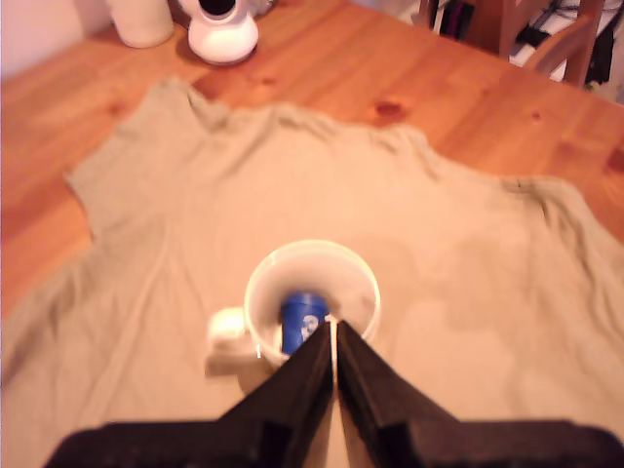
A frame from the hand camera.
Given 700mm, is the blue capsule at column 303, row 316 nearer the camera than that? Yes.
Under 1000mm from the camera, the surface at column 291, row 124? Yes.
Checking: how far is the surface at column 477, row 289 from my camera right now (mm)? 345
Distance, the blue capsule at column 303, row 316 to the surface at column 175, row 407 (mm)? 110
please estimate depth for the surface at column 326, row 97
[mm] 488
